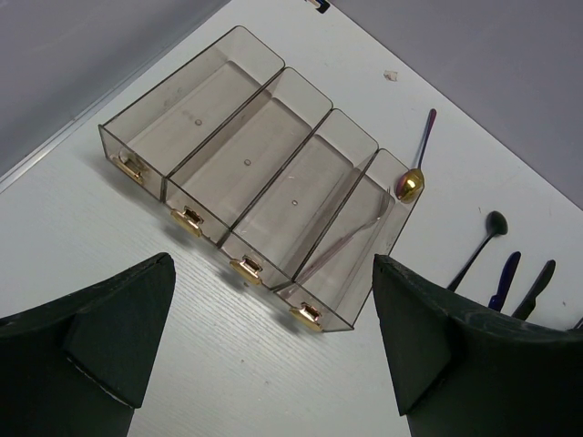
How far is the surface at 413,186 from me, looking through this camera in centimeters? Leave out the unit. 50.3
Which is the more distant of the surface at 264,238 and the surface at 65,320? surface at 264,238
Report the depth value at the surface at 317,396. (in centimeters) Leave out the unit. 38.8
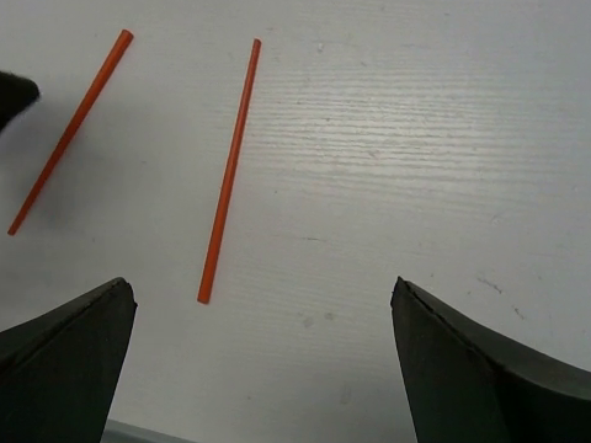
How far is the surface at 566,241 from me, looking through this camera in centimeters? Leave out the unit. 28.5
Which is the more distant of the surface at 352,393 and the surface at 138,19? surface at 138,19
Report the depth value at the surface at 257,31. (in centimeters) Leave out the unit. 34.1
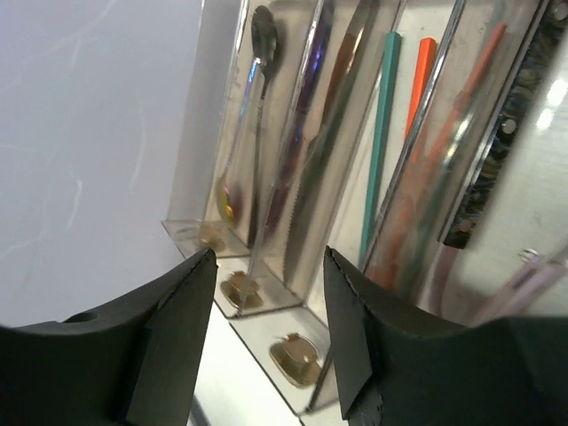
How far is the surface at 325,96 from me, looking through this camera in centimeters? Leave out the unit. 25.4
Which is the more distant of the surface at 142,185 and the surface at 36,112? surface at 142,185
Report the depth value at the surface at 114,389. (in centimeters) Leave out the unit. 6.3
